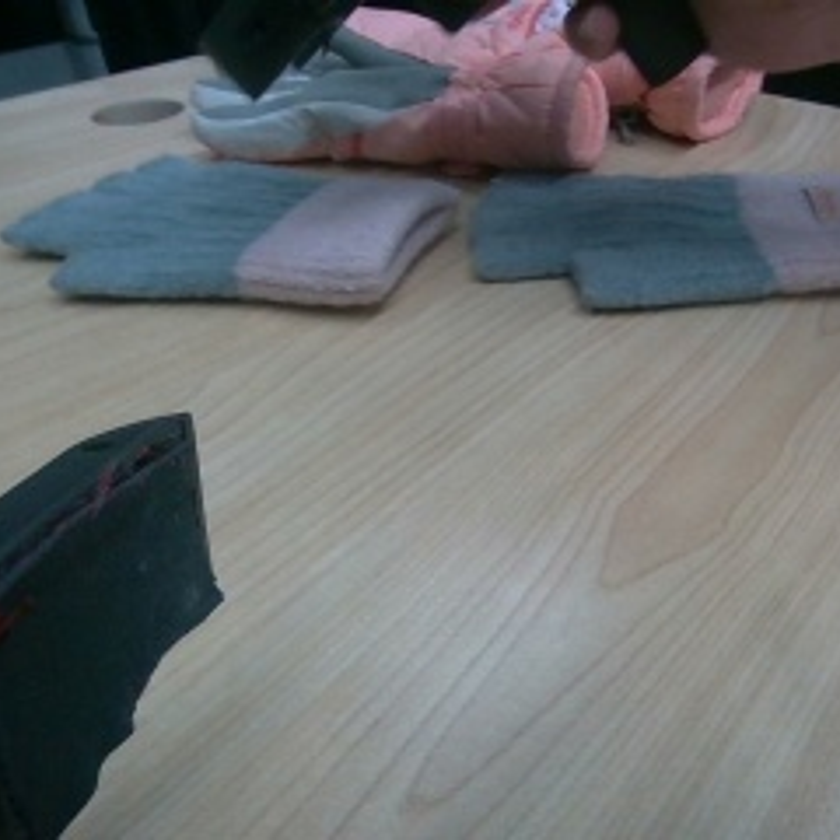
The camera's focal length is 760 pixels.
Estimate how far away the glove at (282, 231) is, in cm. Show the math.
Physical size ≈ 15.8 cm
Endpoints: (16, 223), (439, 237)
Size in the image = √((439 - 16)² + (237 - 223)²) = 423 px
Depth = focal length · physical size / size in the image = 760 · 15.8 / 423 = 28.4 cm
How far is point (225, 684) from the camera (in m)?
0.143
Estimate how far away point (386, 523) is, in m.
0.176
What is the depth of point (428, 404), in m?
0.212
